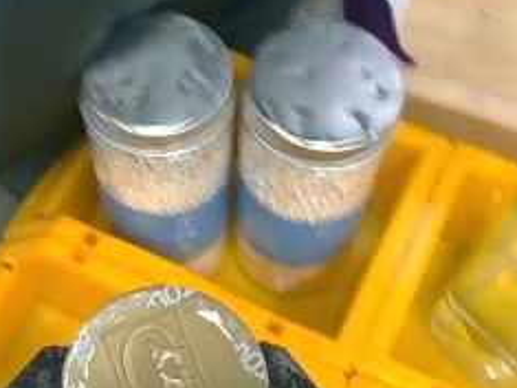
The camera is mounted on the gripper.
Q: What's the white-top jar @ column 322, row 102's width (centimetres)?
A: Around 6cm, I'd say.
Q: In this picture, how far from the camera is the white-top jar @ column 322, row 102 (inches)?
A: 12in, roughly.
